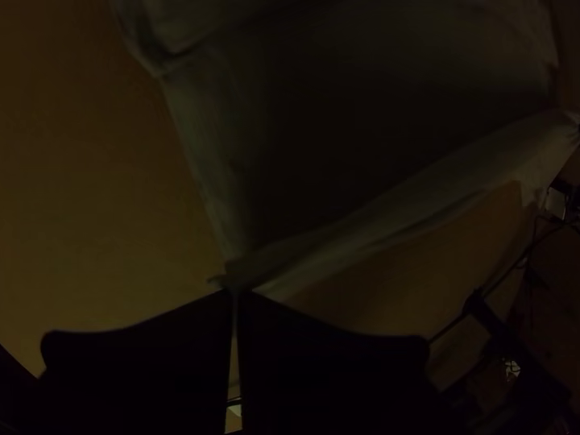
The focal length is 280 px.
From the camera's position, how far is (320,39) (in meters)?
0.16

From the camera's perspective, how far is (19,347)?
0.17m

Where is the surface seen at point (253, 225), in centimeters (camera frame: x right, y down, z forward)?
(-2.6, 0.5, 19.7)

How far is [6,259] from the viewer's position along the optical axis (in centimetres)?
13.7

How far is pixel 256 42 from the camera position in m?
0.15

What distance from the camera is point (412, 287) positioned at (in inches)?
11.62

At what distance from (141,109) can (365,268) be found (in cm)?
22.3

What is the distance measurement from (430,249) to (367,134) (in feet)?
0.52

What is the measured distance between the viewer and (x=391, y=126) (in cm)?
20.2

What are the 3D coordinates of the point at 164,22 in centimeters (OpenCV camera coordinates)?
(-6.5, -11.5, 11.9)

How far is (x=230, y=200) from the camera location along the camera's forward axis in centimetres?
18.4

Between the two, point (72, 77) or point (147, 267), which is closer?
point (72, 77)

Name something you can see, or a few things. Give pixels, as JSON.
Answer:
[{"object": "shirt", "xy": [380, 213]}]

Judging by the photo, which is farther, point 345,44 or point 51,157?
point 345,44

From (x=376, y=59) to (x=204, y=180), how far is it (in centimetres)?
15.5

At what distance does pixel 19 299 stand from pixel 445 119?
423mm

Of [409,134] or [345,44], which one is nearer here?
[345,44]

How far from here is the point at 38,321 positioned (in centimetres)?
16.6
